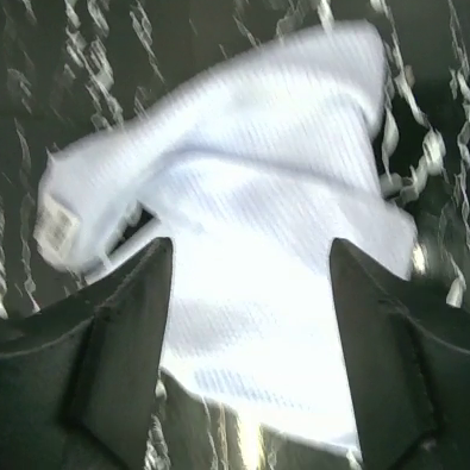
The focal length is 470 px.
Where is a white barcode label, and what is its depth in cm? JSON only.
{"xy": [54, 232], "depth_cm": 31.5}
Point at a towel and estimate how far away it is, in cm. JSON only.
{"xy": [252, 169], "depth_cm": 29.1}
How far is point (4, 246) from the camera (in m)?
0.382
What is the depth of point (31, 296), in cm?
37.6
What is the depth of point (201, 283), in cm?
32.4
